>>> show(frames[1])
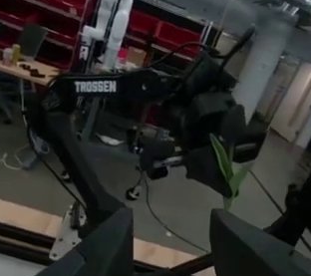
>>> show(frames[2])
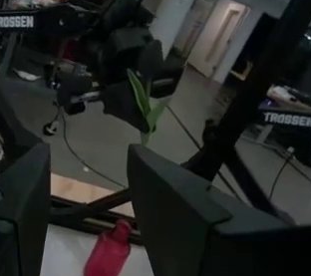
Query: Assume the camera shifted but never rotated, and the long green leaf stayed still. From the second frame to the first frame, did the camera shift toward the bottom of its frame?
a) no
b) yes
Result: a
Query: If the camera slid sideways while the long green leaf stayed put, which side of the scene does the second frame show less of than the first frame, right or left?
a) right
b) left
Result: b
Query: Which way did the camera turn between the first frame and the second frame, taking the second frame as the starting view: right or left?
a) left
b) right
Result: a
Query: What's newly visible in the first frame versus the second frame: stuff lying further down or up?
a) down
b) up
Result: b
